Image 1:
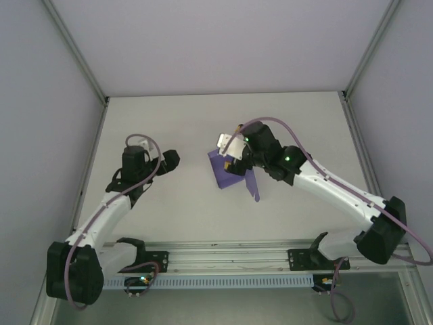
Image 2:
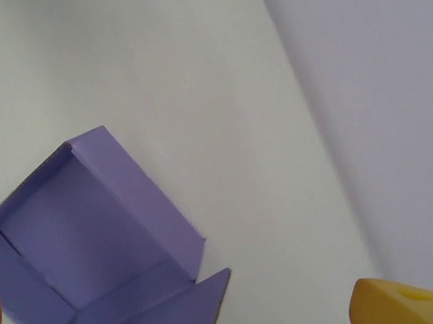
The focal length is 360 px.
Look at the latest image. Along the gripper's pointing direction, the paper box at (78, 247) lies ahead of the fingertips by 17.6 cm.
